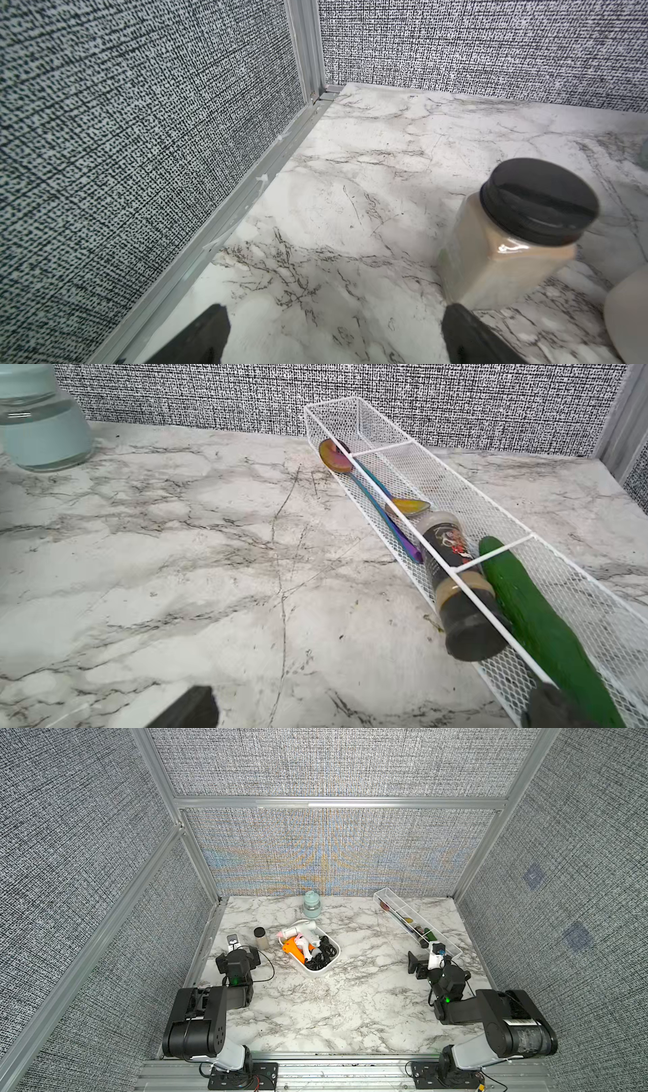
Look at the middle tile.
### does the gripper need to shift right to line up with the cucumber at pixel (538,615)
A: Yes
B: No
A

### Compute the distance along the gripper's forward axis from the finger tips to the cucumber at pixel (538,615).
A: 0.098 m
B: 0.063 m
A

